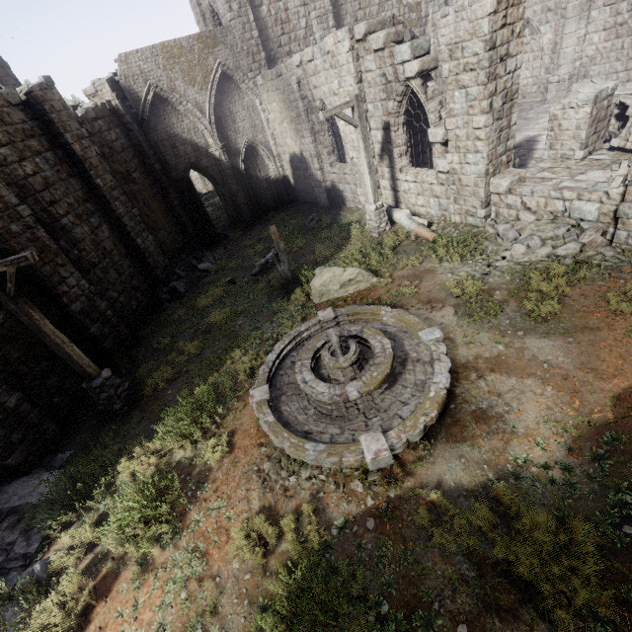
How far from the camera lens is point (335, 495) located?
5.18m

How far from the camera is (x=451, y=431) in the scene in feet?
17.7

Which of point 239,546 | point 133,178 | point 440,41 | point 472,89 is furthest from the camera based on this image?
point 440,41

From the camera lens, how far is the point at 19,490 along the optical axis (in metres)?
7.43

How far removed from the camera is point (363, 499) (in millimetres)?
4996

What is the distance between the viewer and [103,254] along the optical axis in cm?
1264

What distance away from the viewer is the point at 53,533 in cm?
613

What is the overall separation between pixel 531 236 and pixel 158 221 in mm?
16654

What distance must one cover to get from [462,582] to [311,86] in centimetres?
1767

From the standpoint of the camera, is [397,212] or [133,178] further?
[133,178]

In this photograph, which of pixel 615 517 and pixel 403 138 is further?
pixel 403 138

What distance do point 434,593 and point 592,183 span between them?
1222cm

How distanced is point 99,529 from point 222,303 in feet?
26.4

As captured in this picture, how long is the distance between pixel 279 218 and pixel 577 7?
18.5 m

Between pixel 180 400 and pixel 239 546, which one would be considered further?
pixel 180 400

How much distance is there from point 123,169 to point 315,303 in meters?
12.3

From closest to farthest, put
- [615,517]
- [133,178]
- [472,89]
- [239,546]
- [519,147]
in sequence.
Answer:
[615,517], [239,546], [472,89], [519,147], [133,178]

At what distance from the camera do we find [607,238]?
7855 millimetres

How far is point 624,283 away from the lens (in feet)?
21.8

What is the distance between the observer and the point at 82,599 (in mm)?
5047

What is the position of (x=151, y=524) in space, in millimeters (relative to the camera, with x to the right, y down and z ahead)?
(-3051, 3875, 5863)

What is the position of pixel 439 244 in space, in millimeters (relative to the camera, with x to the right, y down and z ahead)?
(3680, -2126, 9383)

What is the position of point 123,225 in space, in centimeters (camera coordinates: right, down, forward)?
(-834, -392, 1372)
